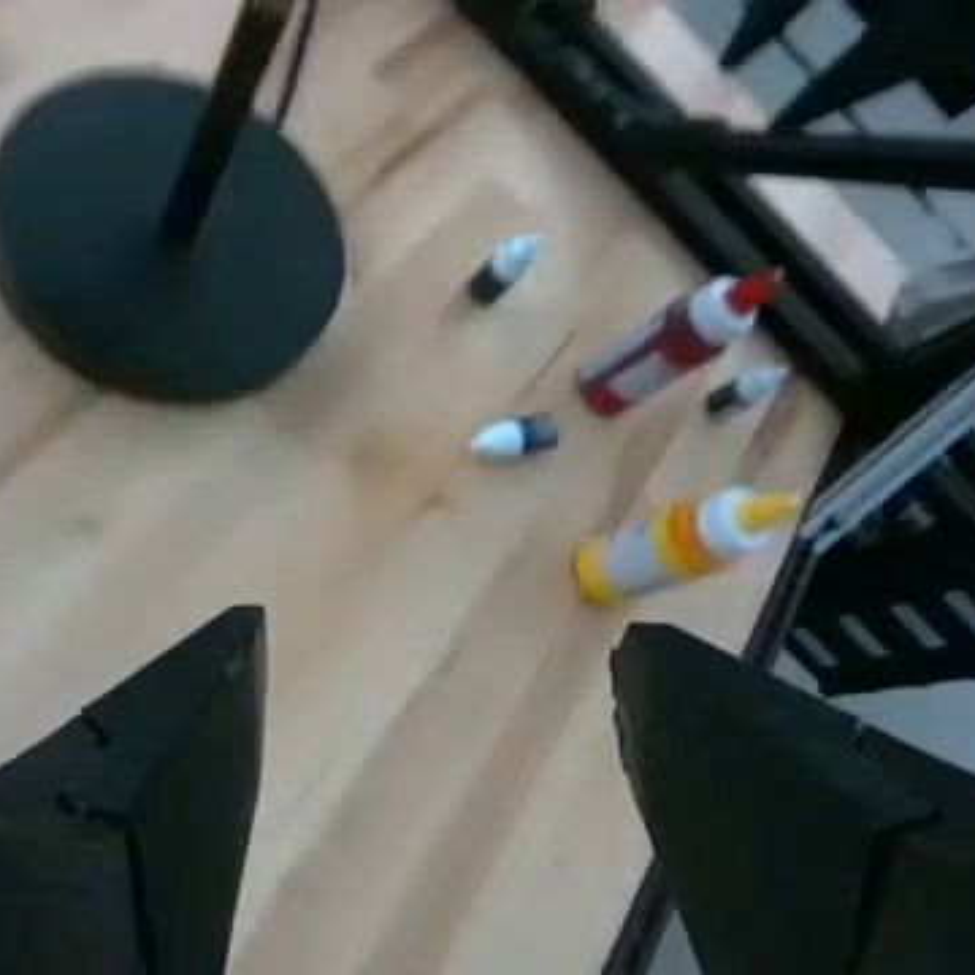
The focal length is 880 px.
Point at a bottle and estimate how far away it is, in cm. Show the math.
Position in the image: (702, 320)
Endpoints: (587, 399), (778, 272)
Size in the image = √((778 − 587)² + (399 − 272)²) = 229 px
Real size ≈ 11.2 cm
Distance = focal length × real size ÷ size in the image = 880 × 11.2 ÷ 229 = 43.0 cm
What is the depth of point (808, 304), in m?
0.576
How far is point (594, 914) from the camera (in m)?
0.380
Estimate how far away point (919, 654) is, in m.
0.650
